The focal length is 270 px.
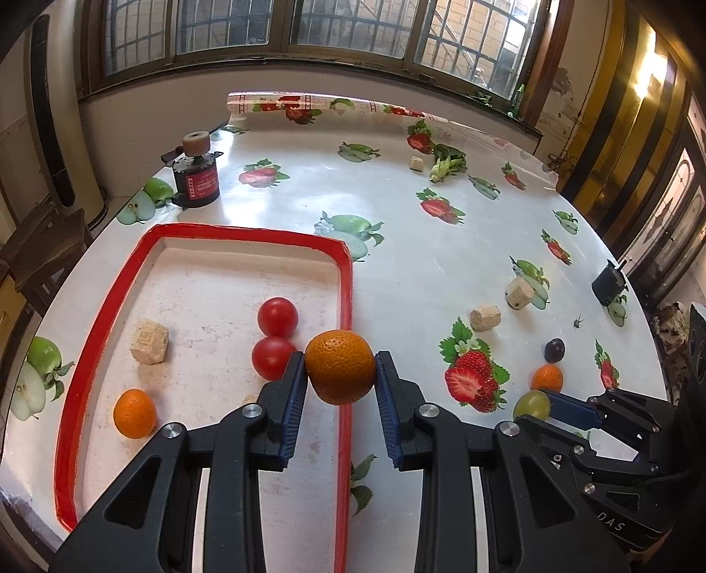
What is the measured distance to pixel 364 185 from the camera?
378mm

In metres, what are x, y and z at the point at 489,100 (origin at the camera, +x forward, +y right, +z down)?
(0.946, 0.739, -0.933)

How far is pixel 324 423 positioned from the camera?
0.566ft

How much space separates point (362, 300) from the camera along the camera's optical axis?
0.810 feet

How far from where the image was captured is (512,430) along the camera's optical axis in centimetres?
6.2

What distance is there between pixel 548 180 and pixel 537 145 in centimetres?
79.8

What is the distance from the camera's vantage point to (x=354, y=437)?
0.557 ft

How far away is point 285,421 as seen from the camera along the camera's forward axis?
76 mm

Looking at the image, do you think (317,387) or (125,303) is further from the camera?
(125,303)

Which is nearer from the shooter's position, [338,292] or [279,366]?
[279,366]

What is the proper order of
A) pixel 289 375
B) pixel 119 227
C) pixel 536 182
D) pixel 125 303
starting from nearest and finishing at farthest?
pixel 289 375
pixel 125 303
pixel 119 227
pixel 536 182

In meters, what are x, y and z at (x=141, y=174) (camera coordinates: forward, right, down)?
(1.327, -1.302, -0.760)

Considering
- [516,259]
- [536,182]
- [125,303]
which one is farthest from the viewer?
[536,182]

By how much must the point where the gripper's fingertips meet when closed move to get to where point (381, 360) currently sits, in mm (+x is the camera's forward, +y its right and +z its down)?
(-19, 18, -5)

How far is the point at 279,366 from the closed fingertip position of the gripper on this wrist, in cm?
5.8

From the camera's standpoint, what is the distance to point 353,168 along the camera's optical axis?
0.411 m

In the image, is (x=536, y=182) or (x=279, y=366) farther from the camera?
(x=536, y=182)

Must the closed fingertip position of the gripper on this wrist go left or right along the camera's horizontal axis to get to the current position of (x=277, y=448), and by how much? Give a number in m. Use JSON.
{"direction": "left", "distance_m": 0.018}

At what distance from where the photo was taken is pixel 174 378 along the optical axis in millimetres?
170

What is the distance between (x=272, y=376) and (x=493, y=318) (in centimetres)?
20.4

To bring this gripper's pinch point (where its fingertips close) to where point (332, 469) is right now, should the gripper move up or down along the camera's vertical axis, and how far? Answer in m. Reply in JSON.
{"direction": "down", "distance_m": 0.085}

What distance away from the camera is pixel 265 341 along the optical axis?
0.584ft

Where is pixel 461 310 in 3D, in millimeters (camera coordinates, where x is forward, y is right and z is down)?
(256, 124, 22)

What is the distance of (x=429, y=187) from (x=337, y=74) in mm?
968

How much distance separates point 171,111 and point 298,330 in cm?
156.6

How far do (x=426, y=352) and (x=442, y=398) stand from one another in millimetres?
43

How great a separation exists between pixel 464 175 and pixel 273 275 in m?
0.454
